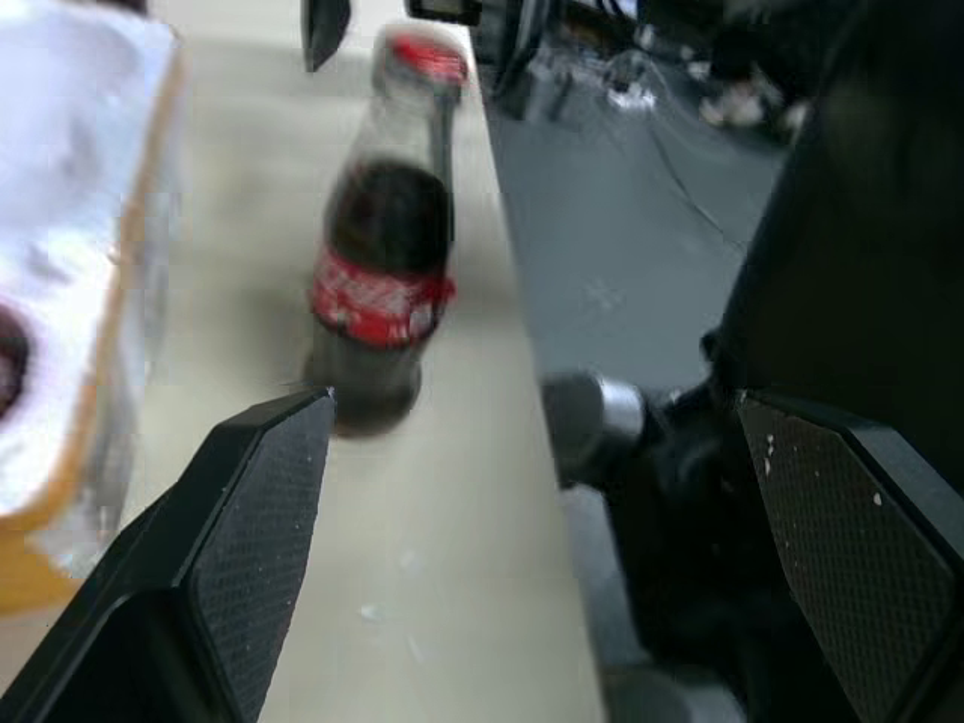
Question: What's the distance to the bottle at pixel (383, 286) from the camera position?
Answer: The distance from the camera to the bottle at pixel (383, 286) is 21.1 cm.

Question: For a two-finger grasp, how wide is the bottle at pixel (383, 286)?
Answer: Width-wise, the bottle at pixel (383, 286) comes in at 4.5 cm.

